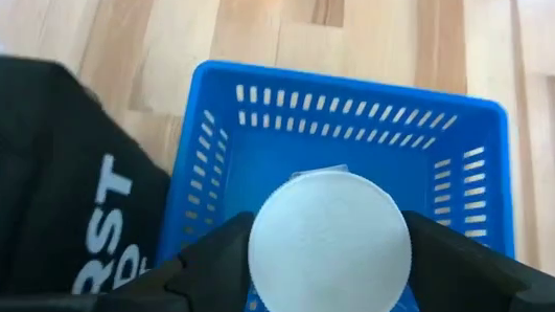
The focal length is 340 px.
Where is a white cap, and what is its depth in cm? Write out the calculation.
Pixel: (331, 246)
Opposite edges: (249, 254), (411, 254)
Span in pixels = 411 - 249 = 162 px
Physical span ≈ 4.4 cm
Depth = focal length * physical span / span in pixels = 340 * 4.4 / 162 = 9.2 cm
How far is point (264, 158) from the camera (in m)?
0.206
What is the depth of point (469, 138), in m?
0.180
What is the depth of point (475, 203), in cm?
17.2
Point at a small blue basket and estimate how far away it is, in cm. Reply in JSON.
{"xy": [278, 123], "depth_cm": 19.8}
